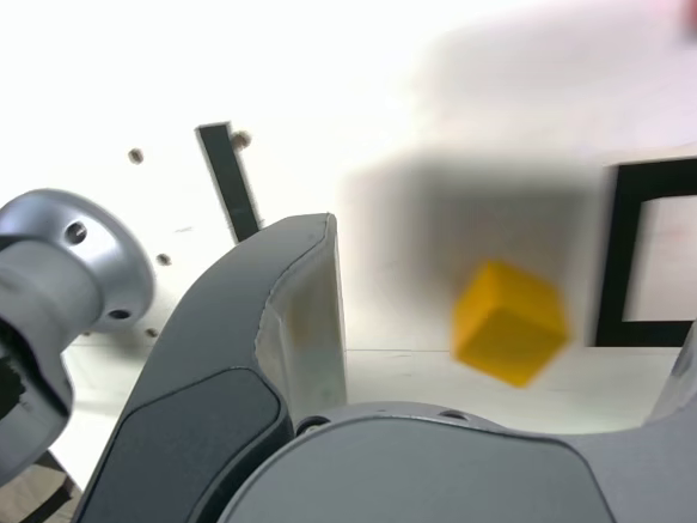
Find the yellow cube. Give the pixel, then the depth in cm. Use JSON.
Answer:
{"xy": [508, 322], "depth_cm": 21.1}

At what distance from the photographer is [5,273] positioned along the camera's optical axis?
0.778 feet

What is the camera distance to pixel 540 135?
8.08 inches

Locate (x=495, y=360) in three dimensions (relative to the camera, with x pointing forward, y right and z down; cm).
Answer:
(22.4, 7.0, 4.7)

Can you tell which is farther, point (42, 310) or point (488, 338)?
point (42, 310)

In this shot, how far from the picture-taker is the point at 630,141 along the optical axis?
20.0 cm

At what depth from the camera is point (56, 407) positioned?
240 mm

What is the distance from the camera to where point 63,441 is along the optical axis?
17.25 inches

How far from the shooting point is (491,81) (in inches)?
7.75

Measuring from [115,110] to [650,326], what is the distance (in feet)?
0.984

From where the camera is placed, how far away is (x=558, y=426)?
300 millimetres

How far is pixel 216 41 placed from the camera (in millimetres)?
208

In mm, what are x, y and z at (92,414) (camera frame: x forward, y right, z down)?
(400, -225, 135)

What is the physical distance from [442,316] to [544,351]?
64 millimetres

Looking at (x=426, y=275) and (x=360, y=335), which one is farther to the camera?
(x=360, y=335)

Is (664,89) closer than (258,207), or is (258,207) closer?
(664,89)

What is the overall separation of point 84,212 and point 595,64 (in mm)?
268

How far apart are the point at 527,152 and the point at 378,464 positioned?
0.186 m
